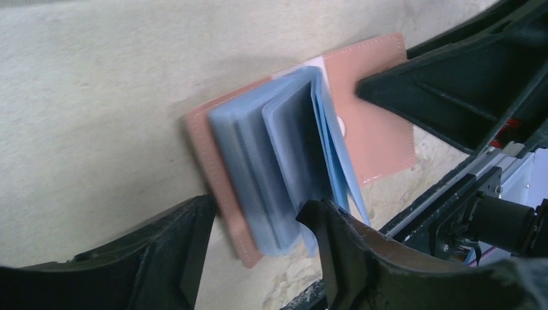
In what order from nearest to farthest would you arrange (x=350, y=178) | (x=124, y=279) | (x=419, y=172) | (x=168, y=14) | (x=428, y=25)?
1. (x=124, y=279)
2. (x=168, y=14)
3. (x=350, y=178)
4. (x=428, y=25)
5. (x=419, y=172)

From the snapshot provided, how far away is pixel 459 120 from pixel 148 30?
17.5cm

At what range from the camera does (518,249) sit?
0.31 m

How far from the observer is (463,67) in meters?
0.15

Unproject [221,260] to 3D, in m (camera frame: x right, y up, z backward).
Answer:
(-0.035, -0.063, -0.170)

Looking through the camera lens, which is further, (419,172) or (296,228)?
(419,172)

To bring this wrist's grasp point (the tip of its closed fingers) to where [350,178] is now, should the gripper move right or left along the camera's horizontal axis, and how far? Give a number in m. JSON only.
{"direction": "right", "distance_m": 0.051}

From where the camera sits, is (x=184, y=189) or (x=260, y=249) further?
(x=260, y=249)

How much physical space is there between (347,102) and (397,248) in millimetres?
132

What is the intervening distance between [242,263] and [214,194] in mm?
56

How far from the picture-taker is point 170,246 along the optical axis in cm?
9.1

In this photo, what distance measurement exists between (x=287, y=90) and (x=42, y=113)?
0.346 feet

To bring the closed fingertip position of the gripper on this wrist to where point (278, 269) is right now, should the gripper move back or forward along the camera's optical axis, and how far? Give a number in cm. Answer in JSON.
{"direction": "forward", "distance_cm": 5.3}

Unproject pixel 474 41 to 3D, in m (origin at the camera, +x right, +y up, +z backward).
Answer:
(0.100, 0.059, -0.140)

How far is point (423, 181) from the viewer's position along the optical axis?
0.31 meters

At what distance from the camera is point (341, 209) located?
0.398 ft

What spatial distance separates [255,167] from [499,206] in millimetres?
361

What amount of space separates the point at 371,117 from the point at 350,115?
0.058 feet

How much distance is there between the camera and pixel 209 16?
0.13 metres

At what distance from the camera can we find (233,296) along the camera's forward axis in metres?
0.18

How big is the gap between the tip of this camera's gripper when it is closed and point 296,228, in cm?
3.0

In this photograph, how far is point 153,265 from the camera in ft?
0.26

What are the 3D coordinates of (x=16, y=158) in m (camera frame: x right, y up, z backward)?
(-0.099, 0.000, -0.104)

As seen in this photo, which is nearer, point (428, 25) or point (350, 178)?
point (350, 178)

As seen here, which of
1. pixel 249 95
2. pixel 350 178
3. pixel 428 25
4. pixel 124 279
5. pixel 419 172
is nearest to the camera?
pixel 124 279

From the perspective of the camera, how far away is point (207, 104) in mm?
143

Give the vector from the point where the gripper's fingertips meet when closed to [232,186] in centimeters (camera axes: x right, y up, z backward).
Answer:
(-1.7, 0.8, -0.4)
